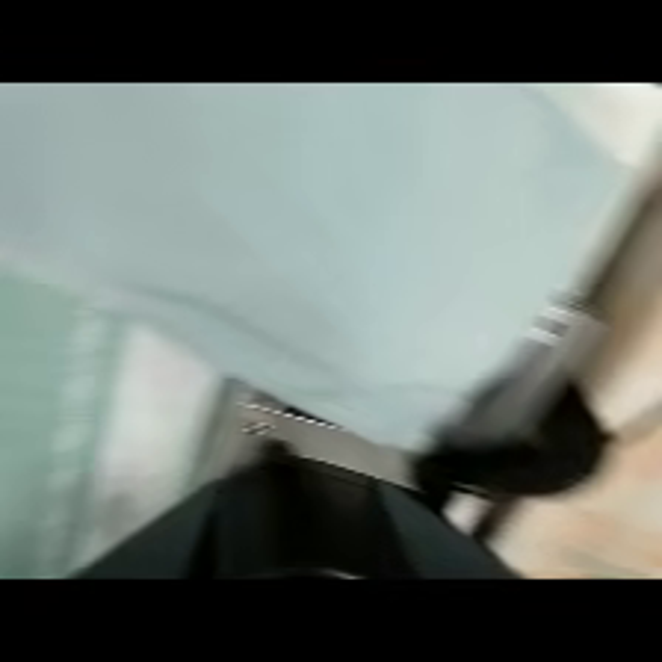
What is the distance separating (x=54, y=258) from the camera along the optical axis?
1.123ft

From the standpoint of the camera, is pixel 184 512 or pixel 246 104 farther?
pixel 246 104

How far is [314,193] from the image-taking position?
338 millimetres

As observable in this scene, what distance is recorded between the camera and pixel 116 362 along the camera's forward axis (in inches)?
15.09

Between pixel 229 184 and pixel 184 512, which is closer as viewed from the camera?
pixel 184 512

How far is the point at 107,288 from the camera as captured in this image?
35.5 cm

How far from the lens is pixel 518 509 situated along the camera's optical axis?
0.501 m

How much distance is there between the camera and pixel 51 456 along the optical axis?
1.369 feet

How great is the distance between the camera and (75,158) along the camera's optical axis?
0.315m

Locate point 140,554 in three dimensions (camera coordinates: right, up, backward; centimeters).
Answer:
(-3.1, -3.9, -14.1)

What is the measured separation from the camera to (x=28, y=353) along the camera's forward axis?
37.2cm

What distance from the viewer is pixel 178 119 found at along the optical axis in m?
0.311

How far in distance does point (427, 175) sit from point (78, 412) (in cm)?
23.7

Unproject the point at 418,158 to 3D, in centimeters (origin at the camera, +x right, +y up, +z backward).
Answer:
(6.4, 10.3, -33.4)

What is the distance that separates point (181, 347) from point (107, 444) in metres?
0.086

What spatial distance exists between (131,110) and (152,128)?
1.2 centimetres

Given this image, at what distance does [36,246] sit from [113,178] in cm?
5.4

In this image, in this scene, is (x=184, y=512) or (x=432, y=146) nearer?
(x=184, y=512)

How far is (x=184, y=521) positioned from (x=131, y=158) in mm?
213

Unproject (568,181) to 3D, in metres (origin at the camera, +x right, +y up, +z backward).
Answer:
(0.146, 0.097, -0.353)

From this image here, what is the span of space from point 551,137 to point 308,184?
123 mm
